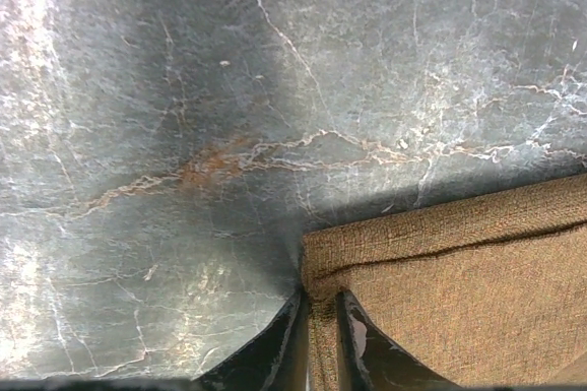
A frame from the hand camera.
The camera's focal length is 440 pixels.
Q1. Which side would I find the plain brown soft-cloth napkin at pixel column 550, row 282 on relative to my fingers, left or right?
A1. The plain brown soft-cloth napkin at pixel column 550, row 282? right.

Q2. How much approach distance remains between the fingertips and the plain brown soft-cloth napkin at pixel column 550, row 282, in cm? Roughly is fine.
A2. About 2 centimeters along the axis.

